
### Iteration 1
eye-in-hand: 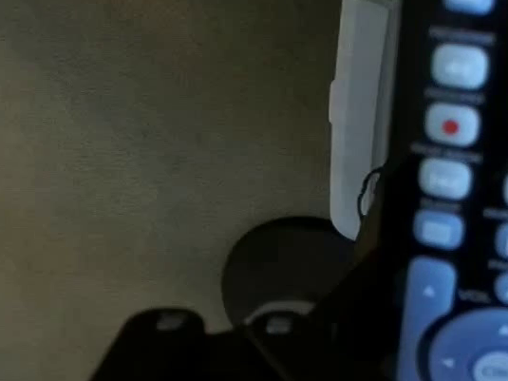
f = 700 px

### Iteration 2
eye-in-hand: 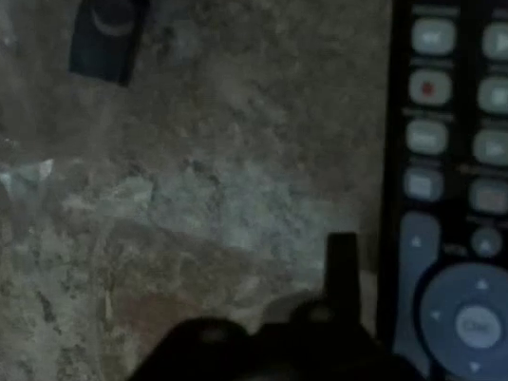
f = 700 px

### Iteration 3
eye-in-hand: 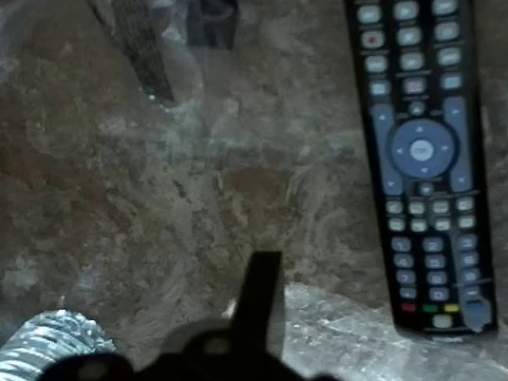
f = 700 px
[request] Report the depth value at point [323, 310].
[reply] 36.2 centimeters.
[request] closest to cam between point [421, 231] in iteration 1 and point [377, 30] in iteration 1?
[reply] Point [421, 231] in iteration 1.
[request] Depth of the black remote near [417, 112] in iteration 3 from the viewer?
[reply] 25.0 centimeters.
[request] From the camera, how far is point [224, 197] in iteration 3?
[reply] 35.4 centimeters.
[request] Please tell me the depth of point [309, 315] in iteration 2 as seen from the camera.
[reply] 12.4 centimeters.
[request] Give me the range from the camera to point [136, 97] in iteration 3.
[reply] 34.3 centimeters.
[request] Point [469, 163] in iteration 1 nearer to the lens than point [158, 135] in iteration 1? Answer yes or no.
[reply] Yes.
